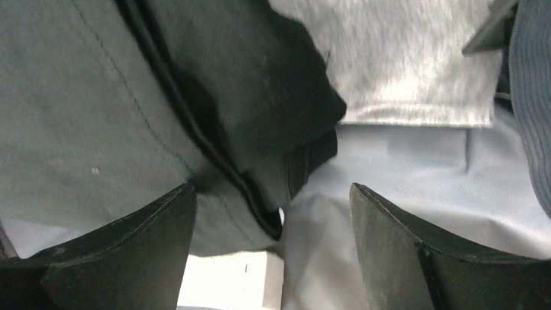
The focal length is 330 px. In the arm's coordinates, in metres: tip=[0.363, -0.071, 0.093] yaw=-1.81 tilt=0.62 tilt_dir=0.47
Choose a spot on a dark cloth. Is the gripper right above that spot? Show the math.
Dark cloth: at (258, 101)
Where the gripper would land: (263, 187)
Error right in the picture ≈ 0.002 m
Error up in the picture ≈ 0.043 m
Picture right, in the arm's axes = (cos(yaw), sin(yaw)) = (cos(-1.81), sin(-1.81)) = (-0.237, -0.972)
Picture up, in the arm's axes = (-sin(yaw), cos(yaw)) = (0.972, -0.237)
Move = error right × picture right + error up × picture up = 0.002 × (-0.237, -0.972) + 0.043 × (0.972, -0.237) = (0.041, -0.012) m
Target = tip + move = (0.363, -0.071) + (0.041, -0.012) = (0.404, -0.083) m
Length of the move = √(0.041² + (-0.012)²) = 0.043 m
Lined up (within 0.02 m)? 0.043 ≥ 0.02, so no
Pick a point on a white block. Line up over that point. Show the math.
White block: at (231, 279)
Where the gripper would land: (263, 187)
Error right in the picture ≈ -0.031 m
Error up in the picture ≈ -0.081 m
Picture right, in the arm's axes = (cos(yaw), sin(yaw)) = (cos(-1.81), sin(-1.81)) = (-0.237, -0.972)
Picture up, in the arm's axes = (-sin(yaw), cos(yaw)) = (0.972, -0.237)
Move = error right × picture right + error up × picture up = -0.031 × (-0.237, -0.972) + (-0.081) × (0.972, -0.237) = (-0.071, 0.049) m
Target = tip + move = (0.363, -0.071) + (-0.071, 0.049) = (0.292, -0.022) m
Length of the move = √((-0.071)² + 0.049²) = 0.086 m
Already lined up (within 0.02 m)? 0.086 ≥ 0.02, so no
